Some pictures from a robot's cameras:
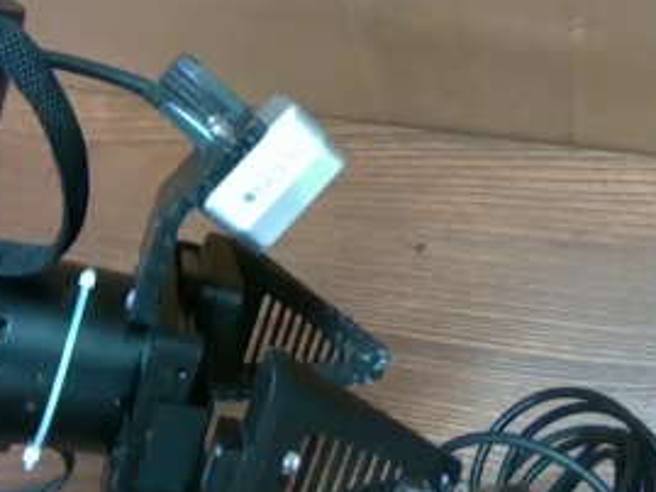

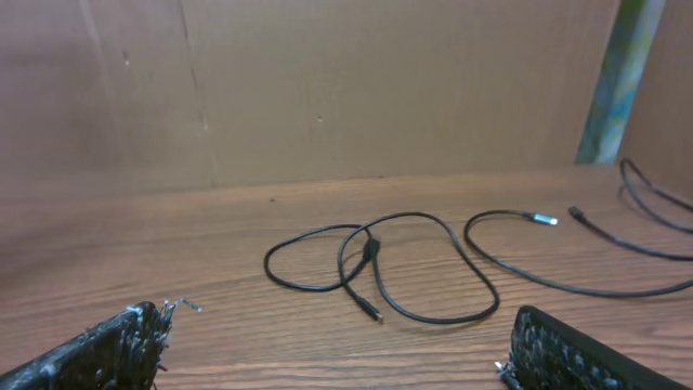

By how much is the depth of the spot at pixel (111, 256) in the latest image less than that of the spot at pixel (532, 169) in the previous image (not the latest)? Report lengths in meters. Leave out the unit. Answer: 0.099
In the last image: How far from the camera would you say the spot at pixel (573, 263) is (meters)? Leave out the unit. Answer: 0.395
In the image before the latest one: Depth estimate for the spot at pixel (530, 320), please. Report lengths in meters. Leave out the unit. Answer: 0.501
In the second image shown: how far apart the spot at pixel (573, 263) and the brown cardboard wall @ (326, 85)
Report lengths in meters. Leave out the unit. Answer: 0.422
